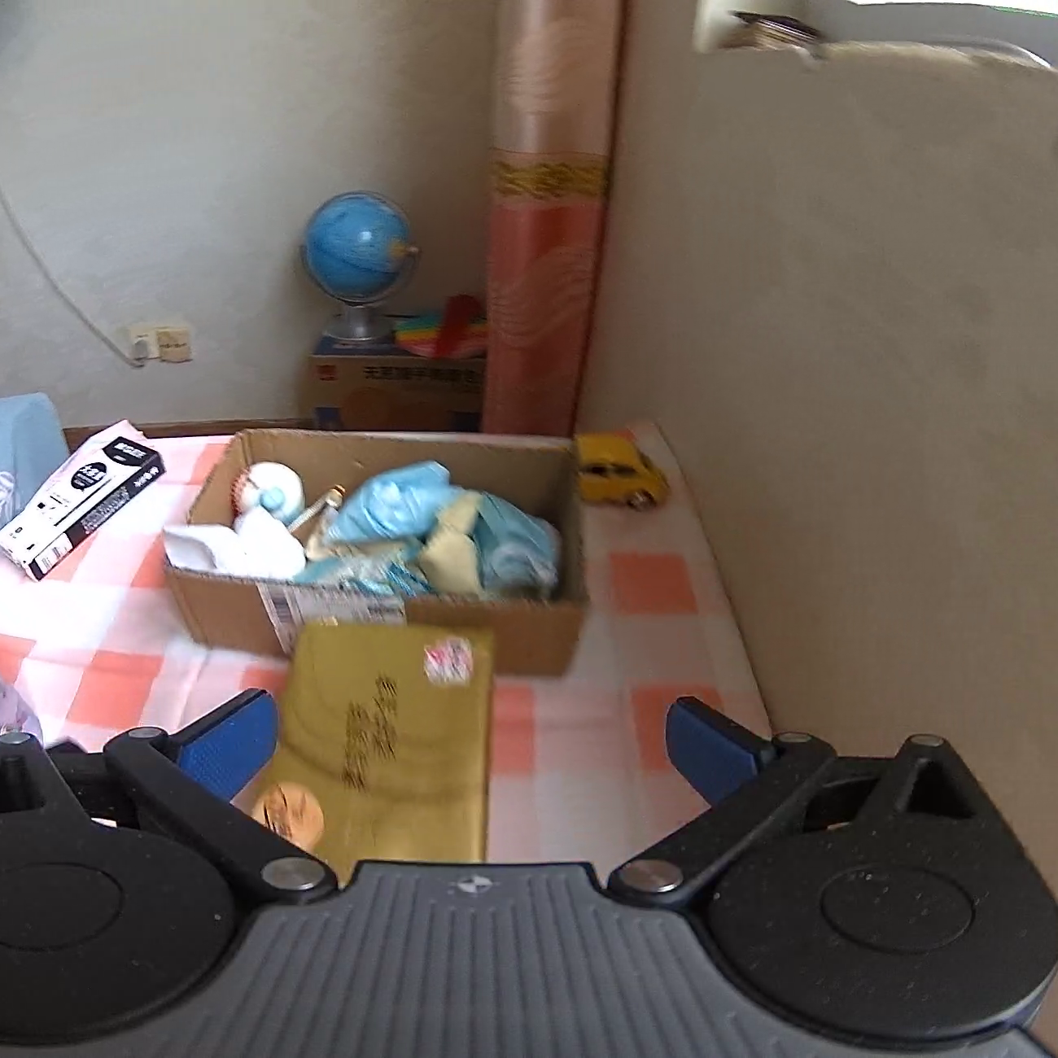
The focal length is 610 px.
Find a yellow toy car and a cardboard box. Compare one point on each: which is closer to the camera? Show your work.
Yellow toy car: pixel (614, 472), depth ≈ 44.0 cm
Cardboard box: pixel (356, 387), depth ≈ 107.6 cm
Depths: 44.0 < 107.6
Closer: yellow toy car
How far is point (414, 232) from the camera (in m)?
1.099
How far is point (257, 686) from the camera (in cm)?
32.4
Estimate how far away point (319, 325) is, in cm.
122.7
